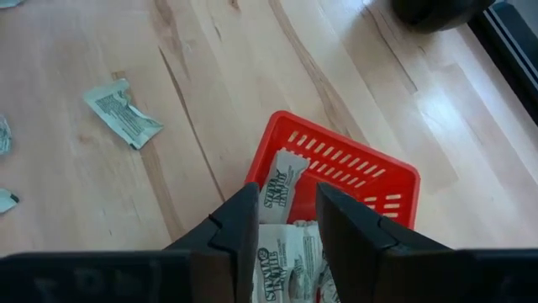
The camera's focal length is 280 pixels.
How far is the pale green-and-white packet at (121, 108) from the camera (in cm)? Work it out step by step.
True size ≈ 5.7 cm
Edge pixels: (102, 86), (149, 139)
Size in the image = √((149 - 102)² + (139 - 86)²) = 71 px
Depth = focal length · true size / size in the image = 280 · 5.7 / 71 = 22.5 cm
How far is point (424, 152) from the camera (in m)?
0.262
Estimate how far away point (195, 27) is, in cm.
24.9
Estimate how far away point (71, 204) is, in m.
0.185
